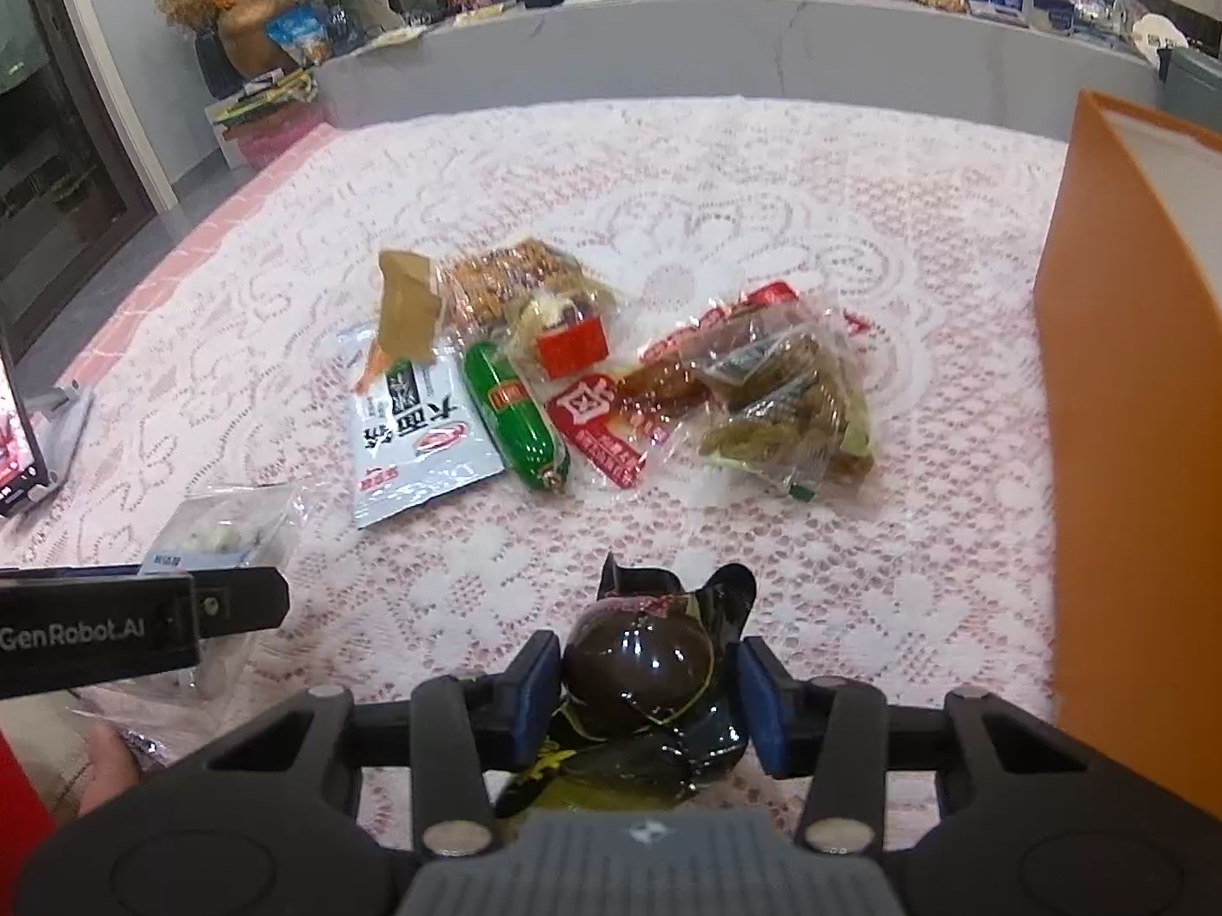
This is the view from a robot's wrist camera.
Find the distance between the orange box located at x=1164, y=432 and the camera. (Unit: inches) Depth: 4.9 in.
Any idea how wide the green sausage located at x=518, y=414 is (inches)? About 0.8 in.
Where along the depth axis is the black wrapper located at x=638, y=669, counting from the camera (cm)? Close to 12.6 cm.
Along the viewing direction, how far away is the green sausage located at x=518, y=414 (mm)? Close to 239 mm.
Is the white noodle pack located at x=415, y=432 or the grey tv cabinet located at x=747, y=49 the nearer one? The white noodle pack is nearer the lens.
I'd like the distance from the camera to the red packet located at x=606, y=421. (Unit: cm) I'd say 25.4 cm.
